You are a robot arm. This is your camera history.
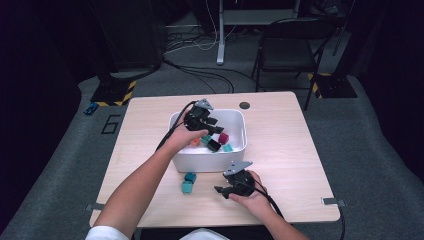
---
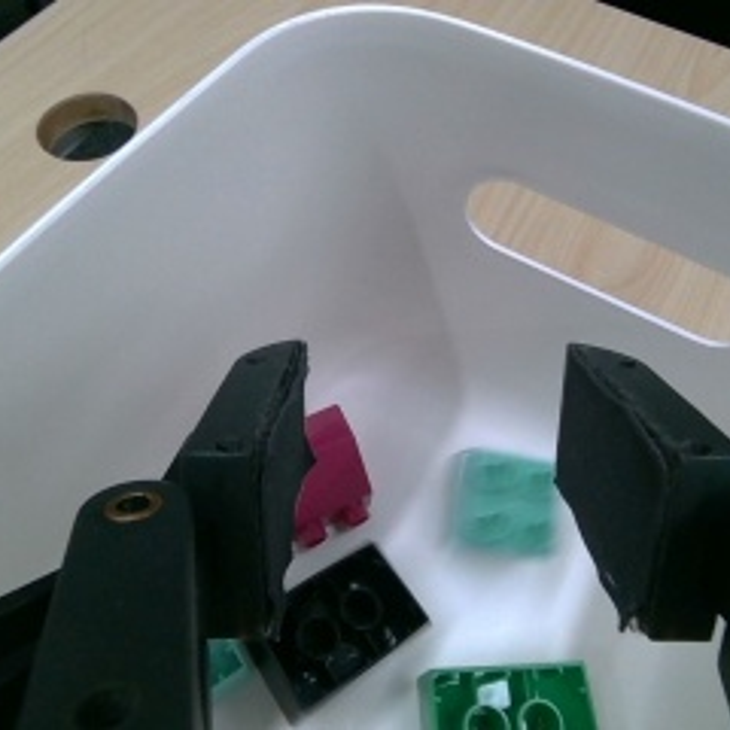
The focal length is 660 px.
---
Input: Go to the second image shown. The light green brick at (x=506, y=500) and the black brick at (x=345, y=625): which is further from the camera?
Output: The light green brick.
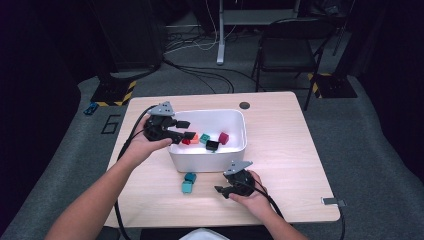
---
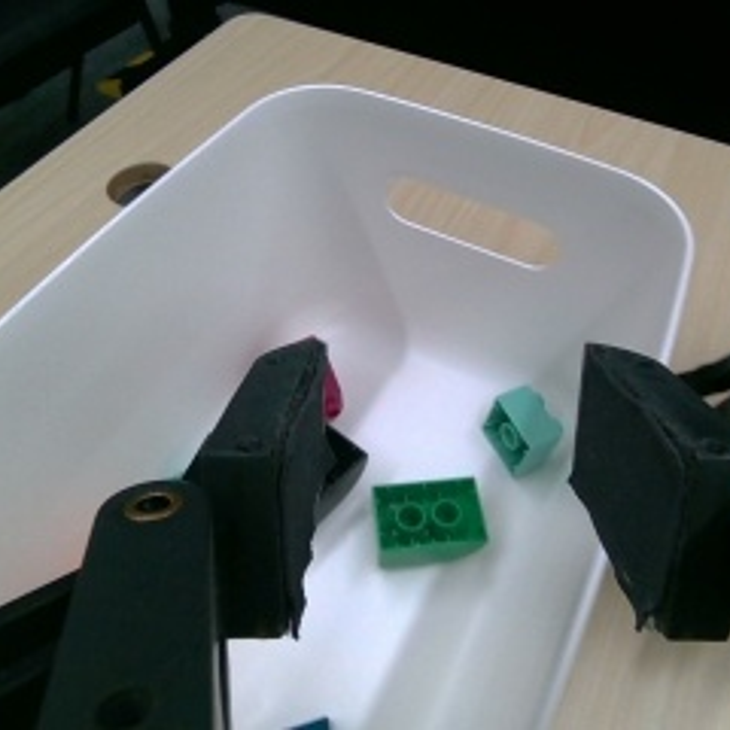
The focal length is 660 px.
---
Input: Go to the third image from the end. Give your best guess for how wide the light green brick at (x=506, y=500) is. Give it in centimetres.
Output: 3.7 cm.
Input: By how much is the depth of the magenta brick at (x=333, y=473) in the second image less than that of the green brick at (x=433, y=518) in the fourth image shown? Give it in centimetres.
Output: 7.1 cm.
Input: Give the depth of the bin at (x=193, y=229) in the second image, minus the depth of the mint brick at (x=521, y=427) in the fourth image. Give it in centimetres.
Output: -16.1 cm.
